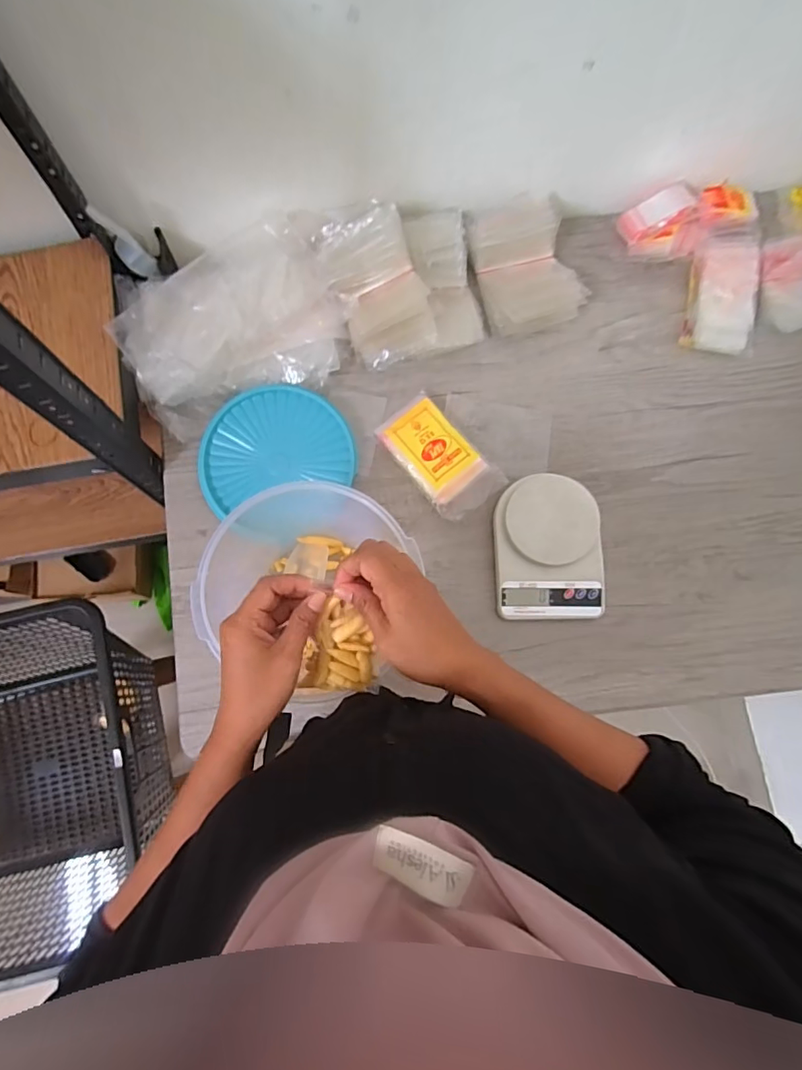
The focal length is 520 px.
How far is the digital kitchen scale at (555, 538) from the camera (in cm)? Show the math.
Opposite edges: (548, 473), (548, 620)
Actual span ≈ 18.6 cm
Span in the image = 620 − 473 = 147 px
Depth = focal length × actual span / span in the image = 520 × 18.6 / 147 = 65.8 cm
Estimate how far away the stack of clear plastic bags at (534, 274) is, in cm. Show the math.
Opposite edges: (509, 201), (543, 329)
Actual span ≈ 17.9 cm
Span in the image = √((543 − 509)² + (329 − 201)²) = 132 px
Depth = focal length × actual span / span in the image = 520 × 17.9 / 132 = 70.5 cm
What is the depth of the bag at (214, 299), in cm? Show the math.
Opposite edges: (115, 342), (338, 293)
Actual span ≈ 30.4 cm
Span in the image = √((338 − 115)² + (342 − 293)²) = 228 px
Depth = focal length × actual span / span in the image = 520 × 30.4 / 228 = 69.3 cm
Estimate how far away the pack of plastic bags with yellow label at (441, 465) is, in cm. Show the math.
Opposite edges: (399, 410), (480, 505)
Actual span ≈ 16.6 cm
Span in the image = √((480 − 399)² + (505 − 410)²) = 125 px
Depth = focal length × actual span / span in the image = 520 × 16.6 / 125 = 69.1 cm
